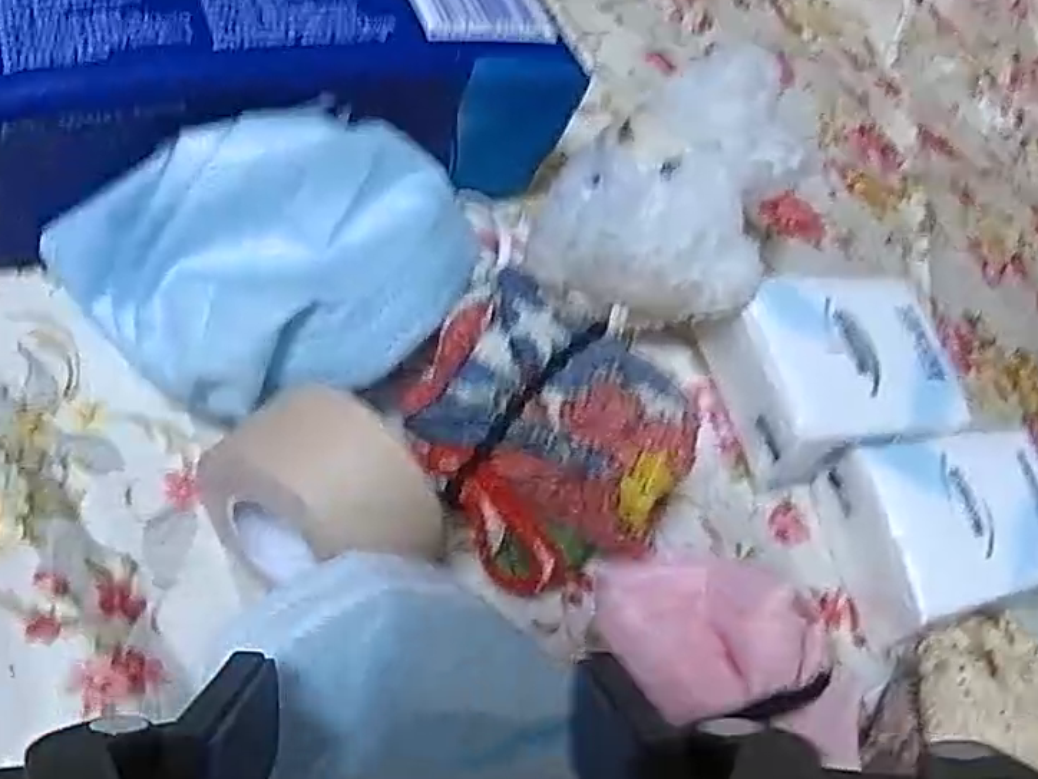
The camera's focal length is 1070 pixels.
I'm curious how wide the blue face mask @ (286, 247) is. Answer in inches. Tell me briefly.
roughly 3.1 inches

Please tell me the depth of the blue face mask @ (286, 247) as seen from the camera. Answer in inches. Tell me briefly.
8.6 inches, roughly.

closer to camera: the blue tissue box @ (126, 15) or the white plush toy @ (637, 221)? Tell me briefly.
Looks like the blue tissue box.

